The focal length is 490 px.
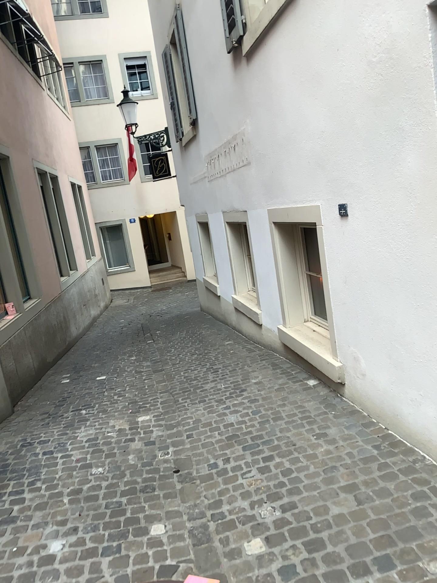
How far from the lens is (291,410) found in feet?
11.8

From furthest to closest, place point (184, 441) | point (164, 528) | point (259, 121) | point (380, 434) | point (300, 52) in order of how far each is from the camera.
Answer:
point (259, 121)
point (184, 441)
point (300, 52)
point (380, 434)
point (164, 528)

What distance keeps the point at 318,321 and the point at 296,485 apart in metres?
1.91

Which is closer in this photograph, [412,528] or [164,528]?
[412,528]

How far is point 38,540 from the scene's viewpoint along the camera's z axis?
247cm

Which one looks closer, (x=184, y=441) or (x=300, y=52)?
(x=300, y=52)

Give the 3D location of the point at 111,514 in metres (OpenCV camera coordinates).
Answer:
(-0.57, 1.24, 2.63)

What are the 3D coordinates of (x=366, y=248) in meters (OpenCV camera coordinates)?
(0.88, -0.22, 2.86)

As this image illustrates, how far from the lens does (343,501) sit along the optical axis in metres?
2.39

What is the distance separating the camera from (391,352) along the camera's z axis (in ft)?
9.16

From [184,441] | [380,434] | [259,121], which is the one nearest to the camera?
[380,434]

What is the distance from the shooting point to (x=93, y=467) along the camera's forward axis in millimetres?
3195

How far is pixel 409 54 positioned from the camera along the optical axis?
212 centimetres

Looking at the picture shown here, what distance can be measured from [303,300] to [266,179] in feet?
3.83

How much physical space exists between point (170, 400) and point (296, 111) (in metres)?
2.61

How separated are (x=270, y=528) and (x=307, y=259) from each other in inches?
102

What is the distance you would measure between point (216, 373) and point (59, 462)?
1991 mm

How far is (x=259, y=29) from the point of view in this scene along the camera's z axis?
3.81 meters

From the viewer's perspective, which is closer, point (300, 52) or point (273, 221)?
point (300, 52)

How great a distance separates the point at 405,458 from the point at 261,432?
987mm

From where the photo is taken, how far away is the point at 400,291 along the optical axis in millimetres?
2586

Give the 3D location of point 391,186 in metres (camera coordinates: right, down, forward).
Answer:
(0.88, -0.50, 2.47)

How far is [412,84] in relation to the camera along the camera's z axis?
7.02 ft
